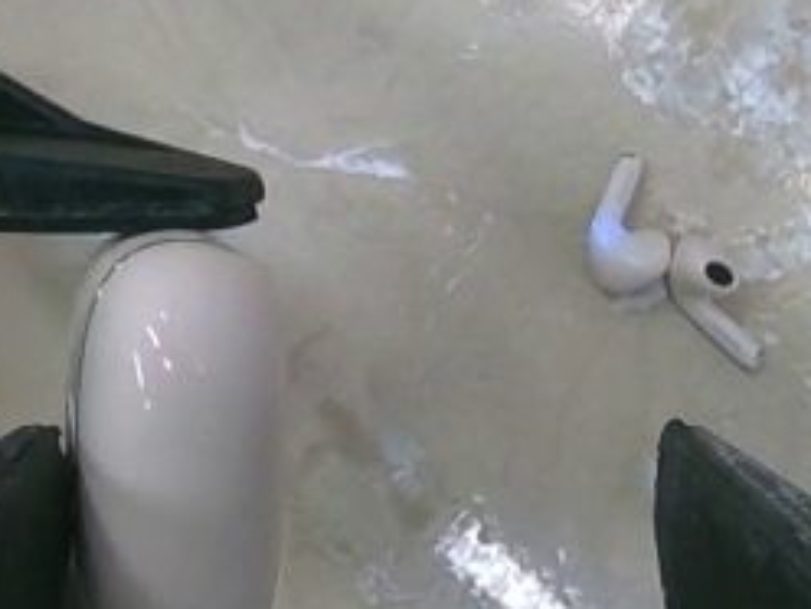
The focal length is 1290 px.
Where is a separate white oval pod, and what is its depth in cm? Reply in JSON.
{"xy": [184, 361], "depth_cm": 13.5}
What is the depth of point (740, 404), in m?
0.29
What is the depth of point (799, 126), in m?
0.29
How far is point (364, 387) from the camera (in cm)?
31.4
